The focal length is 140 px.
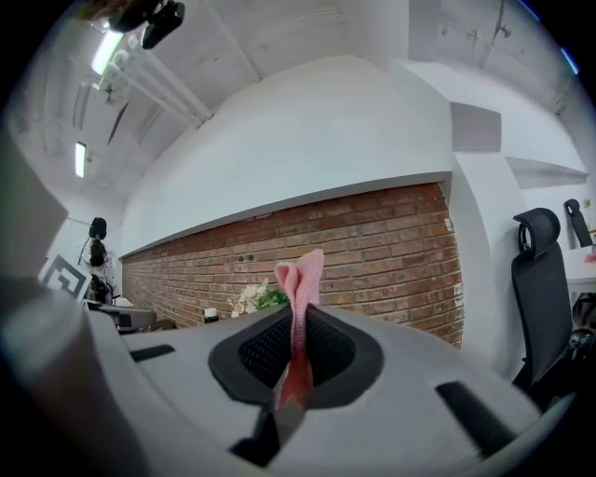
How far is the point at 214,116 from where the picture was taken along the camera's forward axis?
44.45 inches

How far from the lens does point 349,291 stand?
0.575m

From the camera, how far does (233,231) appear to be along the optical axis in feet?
2.780

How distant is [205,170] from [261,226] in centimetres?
66.4

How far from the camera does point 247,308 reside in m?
0.460

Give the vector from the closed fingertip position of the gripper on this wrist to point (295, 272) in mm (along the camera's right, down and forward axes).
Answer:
(4, -21, 7)

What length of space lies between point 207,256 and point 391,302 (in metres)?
1.132

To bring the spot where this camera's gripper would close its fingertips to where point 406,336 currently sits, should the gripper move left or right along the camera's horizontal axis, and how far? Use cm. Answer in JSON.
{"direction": "right", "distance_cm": 6.0}

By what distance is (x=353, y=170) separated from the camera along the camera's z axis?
0.535m

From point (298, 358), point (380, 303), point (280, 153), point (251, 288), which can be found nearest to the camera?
point (298, 358)

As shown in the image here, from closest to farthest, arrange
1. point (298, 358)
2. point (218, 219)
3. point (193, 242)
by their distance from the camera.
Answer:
point (298, 358) → point (218, 219) → point (193, 242)

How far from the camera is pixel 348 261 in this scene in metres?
0.604

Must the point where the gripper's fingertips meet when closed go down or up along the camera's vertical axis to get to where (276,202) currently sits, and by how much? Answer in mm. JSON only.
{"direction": "up", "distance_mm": 201}

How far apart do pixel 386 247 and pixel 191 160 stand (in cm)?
166.3

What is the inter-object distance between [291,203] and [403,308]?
0.704m

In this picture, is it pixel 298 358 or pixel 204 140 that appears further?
pixel 204 140

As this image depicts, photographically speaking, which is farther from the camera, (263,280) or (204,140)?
(204,140)

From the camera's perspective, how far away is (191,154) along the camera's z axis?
1072 millimetres

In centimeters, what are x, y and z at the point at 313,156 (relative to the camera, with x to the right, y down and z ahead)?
(6.4, -37.1, 60.8)

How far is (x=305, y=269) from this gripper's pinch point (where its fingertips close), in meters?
0.028

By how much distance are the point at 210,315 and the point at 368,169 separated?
1.070m

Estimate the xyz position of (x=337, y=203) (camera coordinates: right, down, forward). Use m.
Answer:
(0.188, -0.154, 0.672)

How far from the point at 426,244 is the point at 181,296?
1701 mm

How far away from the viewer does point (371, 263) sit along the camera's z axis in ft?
1.873

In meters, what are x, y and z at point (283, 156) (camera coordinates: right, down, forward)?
(-0.083, -0.398, 0.662)

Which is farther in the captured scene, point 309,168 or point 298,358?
point 309,168

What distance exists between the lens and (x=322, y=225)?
26.54 inches
